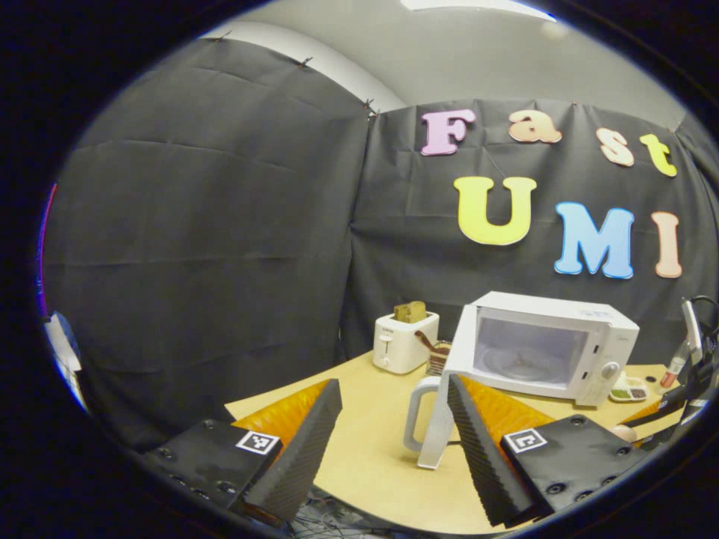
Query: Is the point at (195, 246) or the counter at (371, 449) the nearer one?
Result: That would be the counter at (371, 449).
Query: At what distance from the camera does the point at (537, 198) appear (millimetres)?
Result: Estimated at 741 mm.
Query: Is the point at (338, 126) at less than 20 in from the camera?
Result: nope
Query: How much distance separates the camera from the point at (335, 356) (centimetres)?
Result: About 113.5 cm from the camera.
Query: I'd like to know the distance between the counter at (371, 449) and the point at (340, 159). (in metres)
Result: I'd say 1.221 m.
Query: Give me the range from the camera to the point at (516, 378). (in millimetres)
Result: I'd estimate 475 mm.
